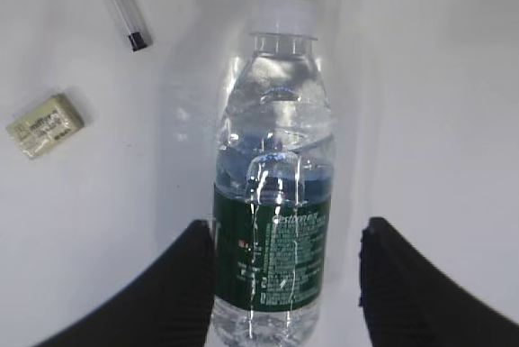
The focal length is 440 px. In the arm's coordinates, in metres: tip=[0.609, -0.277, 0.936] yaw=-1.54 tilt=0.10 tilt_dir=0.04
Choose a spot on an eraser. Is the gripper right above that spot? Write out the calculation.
Eraser: pixel (45, 125)
Spot straight below the gripper: (281, 133)
Error right in the image ≈ -0.126 m
Error up in the image ≈ -0.006 m
Image right, in the arm's axes = (cos(yaw), sin(yaw)) = (cos(-1.54), sin(-1.54)) = (0.031, -1.000)
Image up, in the arm's axes = (-sin(yaw), cos(yaw)) = (1.000, 0.031)
Move = error right × image right + error up × image up = -0.126 × (0.031, -1.000) + (-0.006) × (1.000, 0.031) = (-0.010, 0.126) m
Target = tip + move = (0.609, -0.277) + (-0.010, 0.126) = (0.599, -0.151) m
Length of the move = √((-0.010)² + 0.126²) = 0.126 m
Lined up (within 0.02 m)? 0.126 ≥ 0.02, so no
